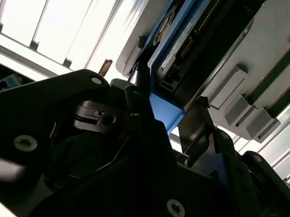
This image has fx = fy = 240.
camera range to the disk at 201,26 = 10.9 cm
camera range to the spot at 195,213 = 7.0 cm
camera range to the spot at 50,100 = 8.4 cm
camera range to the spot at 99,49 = 27.0 cm
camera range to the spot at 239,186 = 8.3 cm
